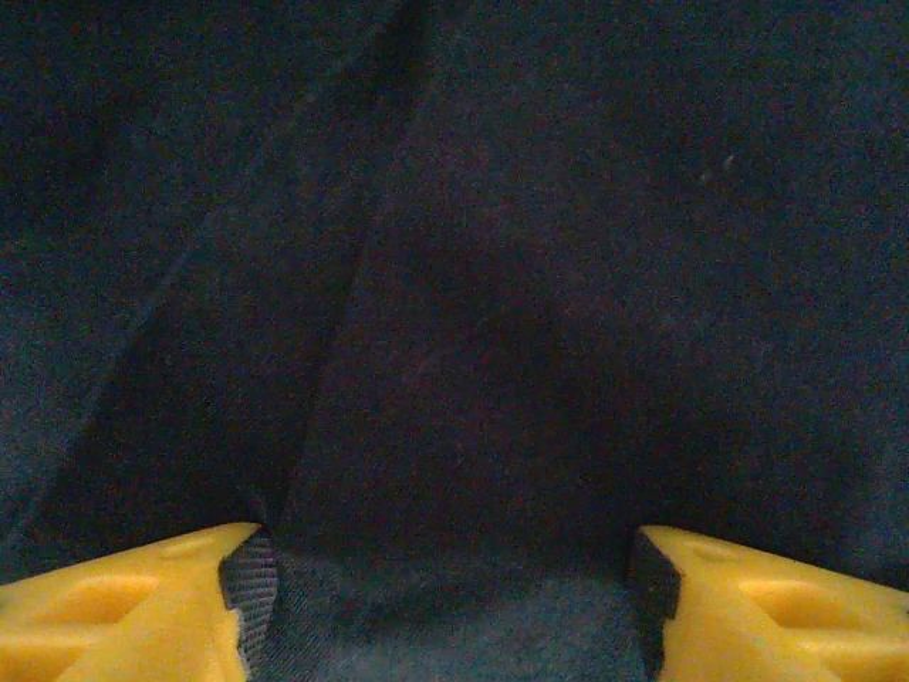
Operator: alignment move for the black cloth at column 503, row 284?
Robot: 0.8 centimeters right, 4.4 centimeters up.
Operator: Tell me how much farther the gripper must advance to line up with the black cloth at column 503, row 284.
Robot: Approx. 0.8 centimeters.
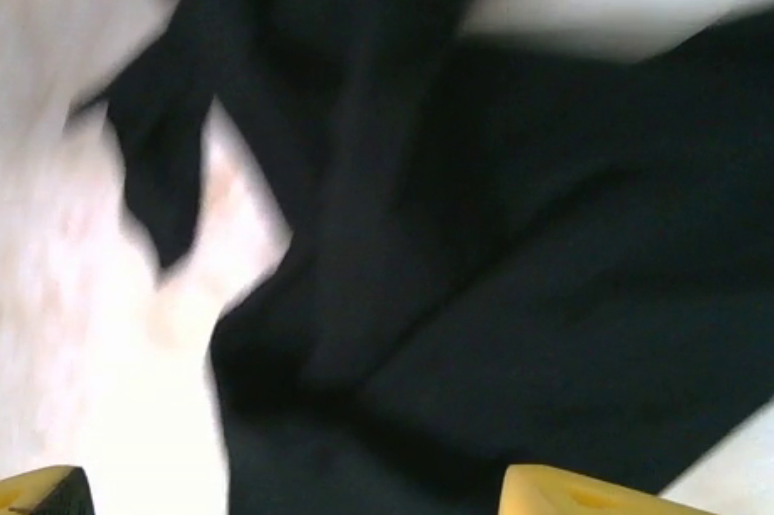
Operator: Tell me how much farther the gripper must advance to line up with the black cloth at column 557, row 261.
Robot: Approx. 15.2 centimeters.
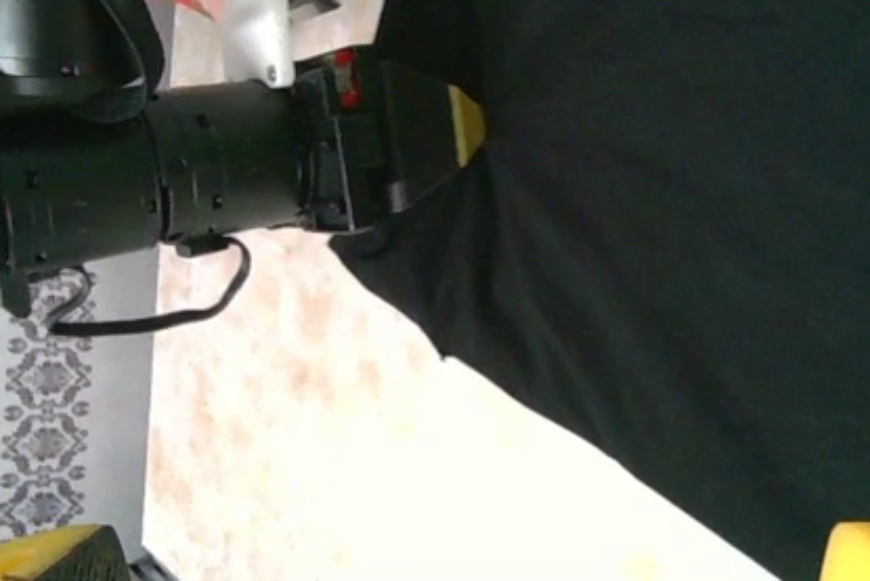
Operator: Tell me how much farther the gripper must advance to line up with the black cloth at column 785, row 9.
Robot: Approx. 20.7 centimeters.
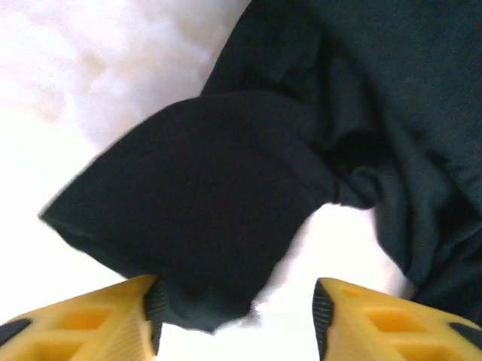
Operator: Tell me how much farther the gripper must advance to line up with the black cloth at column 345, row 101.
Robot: Approx. 9.9 centimeters.
